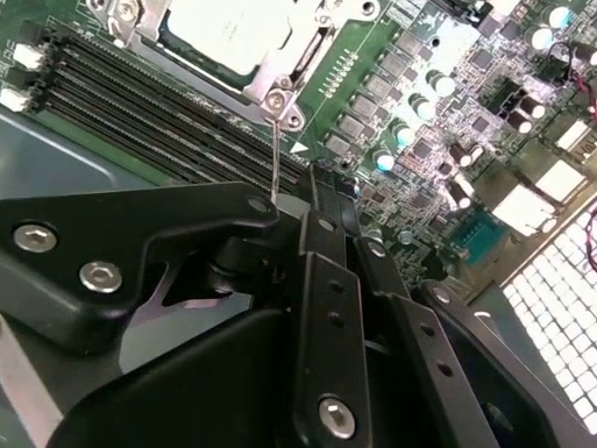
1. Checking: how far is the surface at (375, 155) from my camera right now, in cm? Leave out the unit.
21.6
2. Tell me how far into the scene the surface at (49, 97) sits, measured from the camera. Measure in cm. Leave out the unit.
19.8
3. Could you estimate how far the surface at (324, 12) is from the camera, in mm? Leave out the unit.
184
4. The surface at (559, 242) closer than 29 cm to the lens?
yes
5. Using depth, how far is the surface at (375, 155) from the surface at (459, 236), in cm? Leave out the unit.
6.5
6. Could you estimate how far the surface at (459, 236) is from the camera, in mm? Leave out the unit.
239
